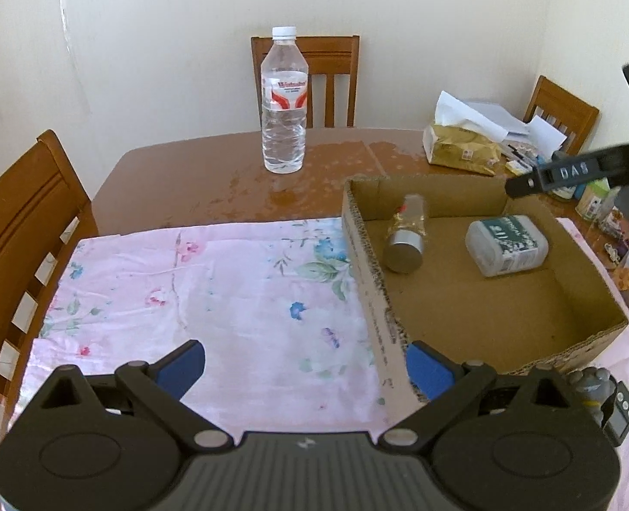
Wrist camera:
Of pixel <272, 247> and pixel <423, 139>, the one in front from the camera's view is pixel <272, 247>.
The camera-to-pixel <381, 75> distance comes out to 112.2 centimeters.
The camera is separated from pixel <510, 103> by 123.3 centimeters.
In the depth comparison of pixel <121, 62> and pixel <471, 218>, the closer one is pixel <471, 218>.
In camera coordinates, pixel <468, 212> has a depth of 39.2 centimeters.
